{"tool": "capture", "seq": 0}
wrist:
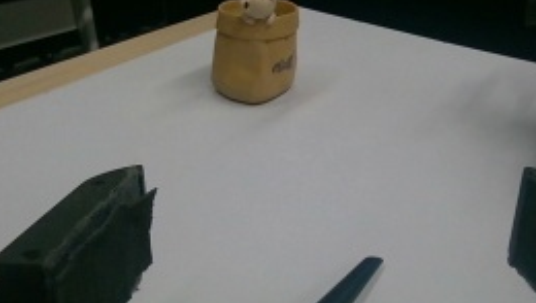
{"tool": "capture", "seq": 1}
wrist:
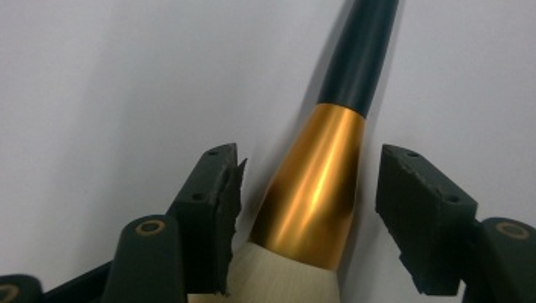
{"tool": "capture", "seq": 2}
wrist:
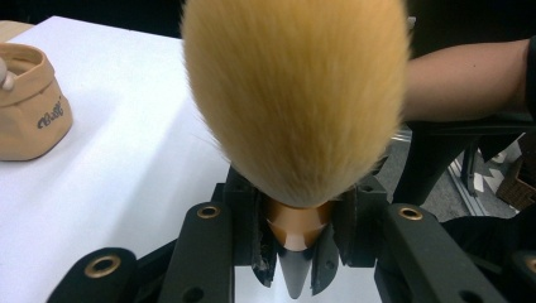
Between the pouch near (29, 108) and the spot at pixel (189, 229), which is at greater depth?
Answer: the pouch near (29, 108)
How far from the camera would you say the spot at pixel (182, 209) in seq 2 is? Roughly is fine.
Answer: 0.25 m
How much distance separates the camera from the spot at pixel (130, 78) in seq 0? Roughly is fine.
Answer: 0.45 m
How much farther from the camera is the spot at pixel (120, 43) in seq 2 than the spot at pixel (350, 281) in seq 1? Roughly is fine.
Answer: 0.31 m
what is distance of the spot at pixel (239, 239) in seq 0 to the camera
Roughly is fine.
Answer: 0.27 m
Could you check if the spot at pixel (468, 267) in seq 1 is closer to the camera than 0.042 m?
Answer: nope
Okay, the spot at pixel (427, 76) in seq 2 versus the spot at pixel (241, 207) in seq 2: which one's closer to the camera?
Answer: the spot at pixel (241, 207) in seq 2
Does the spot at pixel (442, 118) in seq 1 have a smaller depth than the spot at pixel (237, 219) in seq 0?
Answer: yep
